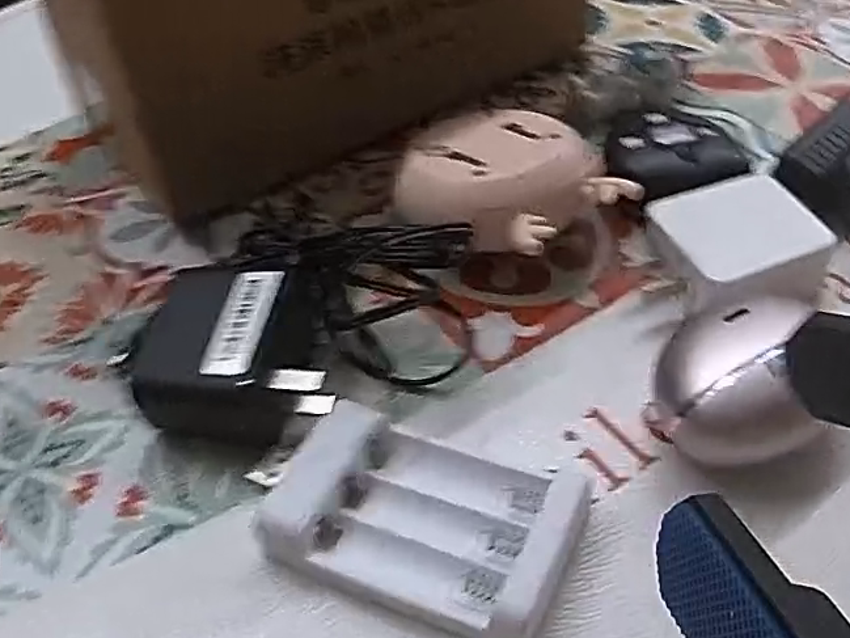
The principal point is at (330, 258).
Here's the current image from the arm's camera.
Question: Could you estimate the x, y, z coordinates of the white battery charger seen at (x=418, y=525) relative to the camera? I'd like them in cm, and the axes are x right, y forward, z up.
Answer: (2.3, 19.6, -6.4)

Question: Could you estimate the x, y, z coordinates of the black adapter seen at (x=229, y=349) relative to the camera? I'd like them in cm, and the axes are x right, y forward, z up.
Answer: (-2.7, 22.1, -2.1)

